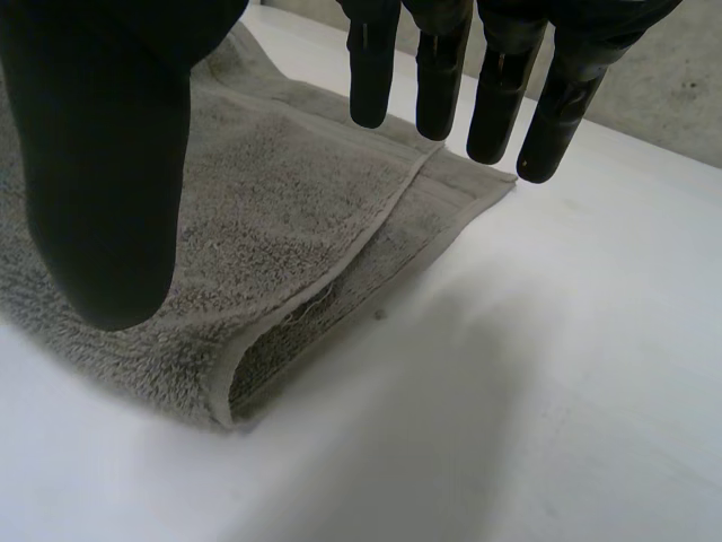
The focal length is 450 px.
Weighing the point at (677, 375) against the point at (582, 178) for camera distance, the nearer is the point at (677, 375).
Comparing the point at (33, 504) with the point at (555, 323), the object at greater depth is the point at (555, 323).
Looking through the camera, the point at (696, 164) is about twenty-two inches away.
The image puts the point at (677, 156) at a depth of twenty-two inches.
